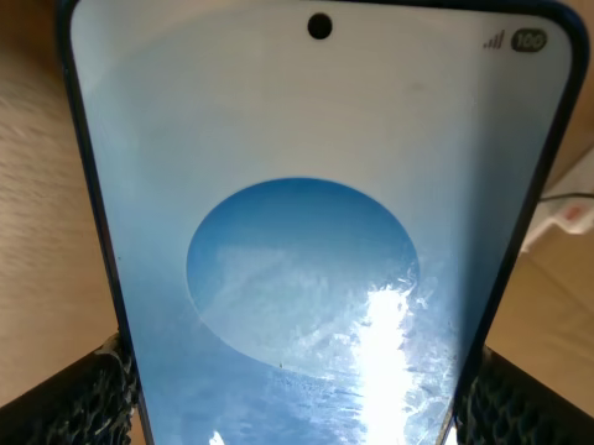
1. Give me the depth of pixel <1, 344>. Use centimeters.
14.0 cm
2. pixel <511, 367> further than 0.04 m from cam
Yes
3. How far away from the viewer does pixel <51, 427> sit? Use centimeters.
6.3 cm
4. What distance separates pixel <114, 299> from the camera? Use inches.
3.1 in
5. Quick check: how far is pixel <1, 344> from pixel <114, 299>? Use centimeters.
9.4 cm
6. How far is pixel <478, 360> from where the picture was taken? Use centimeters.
8.3 cm
